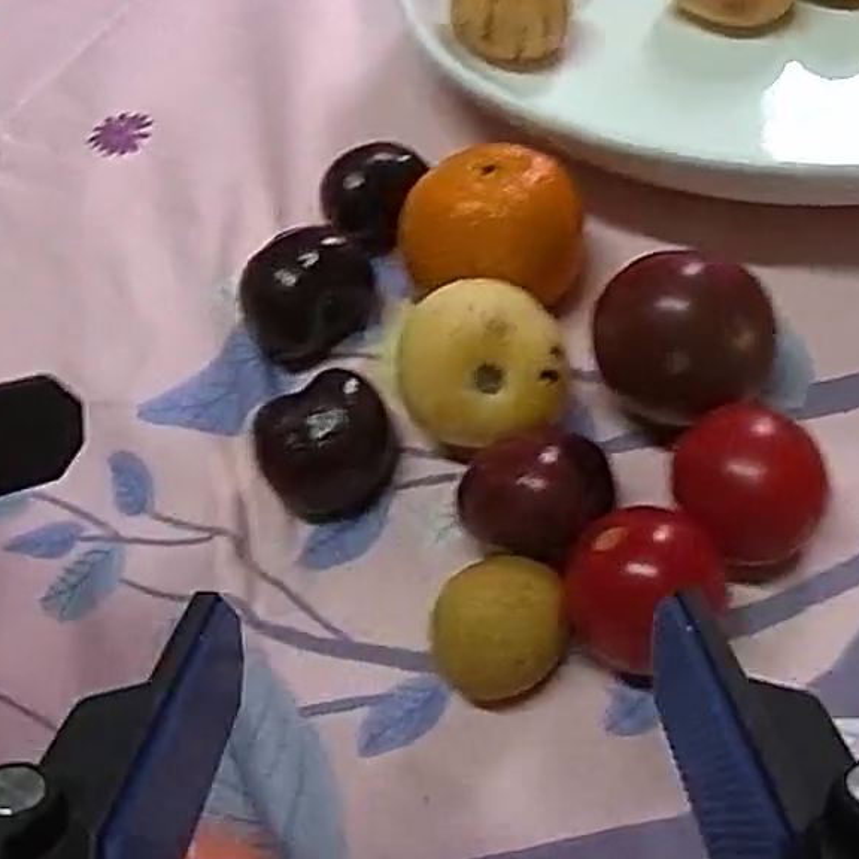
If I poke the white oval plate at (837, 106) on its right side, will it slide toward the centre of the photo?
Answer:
Yes
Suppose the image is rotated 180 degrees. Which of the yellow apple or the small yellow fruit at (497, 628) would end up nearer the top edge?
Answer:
The small yellow fruit
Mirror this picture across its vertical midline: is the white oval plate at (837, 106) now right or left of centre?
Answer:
Left
